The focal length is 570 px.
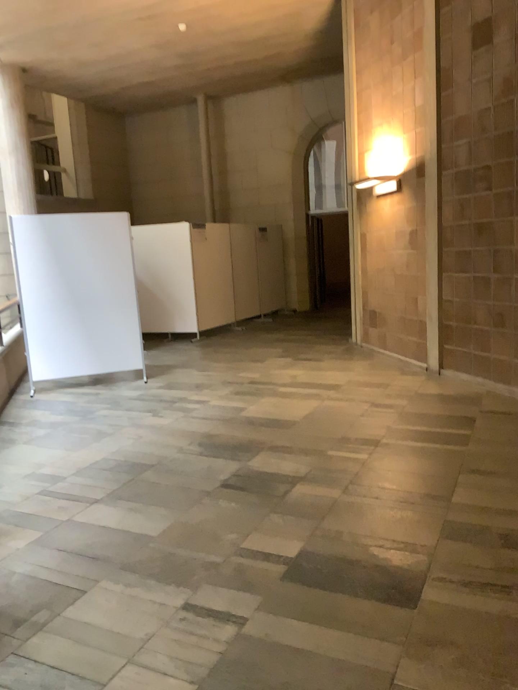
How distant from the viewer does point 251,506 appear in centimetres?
327

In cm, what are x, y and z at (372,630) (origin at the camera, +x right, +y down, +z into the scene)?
(43, 109, 218)

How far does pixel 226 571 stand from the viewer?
2.63 metres

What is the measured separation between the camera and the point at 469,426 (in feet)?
14.3

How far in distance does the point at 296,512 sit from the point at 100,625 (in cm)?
123

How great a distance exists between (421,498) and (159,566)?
1.50 meters

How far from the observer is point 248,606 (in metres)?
2.36

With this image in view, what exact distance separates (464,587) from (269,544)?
3.01ft

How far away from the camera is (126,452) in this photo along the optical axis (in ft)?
13.9

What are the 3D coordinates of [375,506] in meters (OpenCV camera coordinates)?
(0.64, 0.91, 3.18)

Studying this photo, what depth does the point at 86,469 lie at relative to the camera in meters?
3.96

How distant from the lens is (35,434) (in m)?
4.74

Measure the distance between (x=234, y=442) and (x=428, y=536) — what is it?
186 centimetres

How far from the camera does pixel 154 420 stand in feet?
16.3

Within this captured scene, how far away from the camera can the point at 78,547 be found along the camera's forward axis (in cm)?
292

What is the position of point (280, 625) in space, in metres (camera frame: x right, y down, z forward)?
(0.08, 1.10, 2.24)

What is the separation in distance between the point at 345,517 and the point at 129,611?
1.23 m
